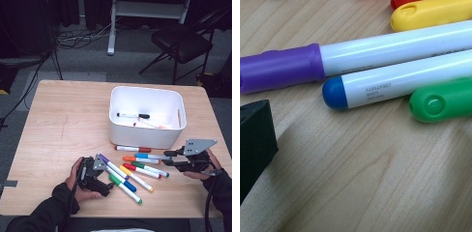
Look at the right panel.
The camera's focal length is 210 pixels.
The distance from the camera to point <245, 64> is 10 centimetres.
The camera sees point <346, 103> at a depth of 9 centimetres.
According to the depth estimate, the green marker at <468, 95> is 9 centimetres from the camera.
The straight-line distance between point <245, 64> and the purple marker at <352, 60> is 5 centimetres.
